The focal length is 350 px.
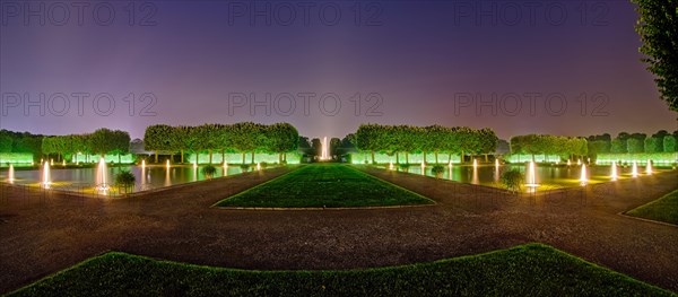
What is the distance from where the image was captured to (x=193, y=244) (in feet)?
25.5

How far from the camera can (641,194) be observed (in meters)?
16.4

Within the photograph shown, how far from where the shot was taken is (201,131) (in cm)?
6888

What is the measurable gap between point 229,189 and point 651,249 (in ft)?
53.8

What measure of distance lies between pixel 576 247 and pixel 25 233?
1280 centimetres

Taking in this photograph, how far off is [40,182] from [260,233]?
22975 mm

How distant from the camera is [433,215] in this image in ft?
36.3

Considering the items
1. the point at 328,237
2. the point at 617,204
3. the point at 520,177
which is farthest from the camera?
the point at 520,177

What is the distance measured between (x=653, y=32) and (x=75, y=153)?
297 feet

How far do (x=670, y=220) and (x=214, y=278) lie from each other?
39.6 feet

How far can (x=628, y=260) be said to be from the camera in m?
6.67

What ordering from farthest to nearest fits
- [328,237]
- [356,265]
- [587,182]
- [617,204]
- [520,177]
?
[587,182] > [520,177] > [617,204] > [328,237] > [356,265]

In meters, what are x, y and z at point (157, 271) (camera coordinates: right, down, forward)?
(-3.01, 2.05, 5.89)

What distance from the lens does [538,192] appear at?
16.7 m

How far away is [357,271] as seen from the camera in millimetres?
5895

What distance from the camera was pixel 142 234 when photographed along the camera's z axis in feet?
28.4

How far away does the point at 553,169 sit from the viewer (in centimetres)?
4509

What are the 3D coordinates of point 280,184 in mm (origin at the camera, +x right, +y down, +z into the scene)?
(-3353, 2084, 20438)

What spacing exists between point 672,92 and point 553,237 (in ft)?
17.6

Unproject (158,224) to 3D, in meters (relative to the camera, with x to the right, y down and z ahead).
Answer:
(-4.98, 2.09, 9.80)

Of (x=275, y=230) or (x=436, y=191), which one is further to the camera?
(x=436, y=191)

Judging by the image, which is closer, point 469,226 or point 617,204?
point 469,226
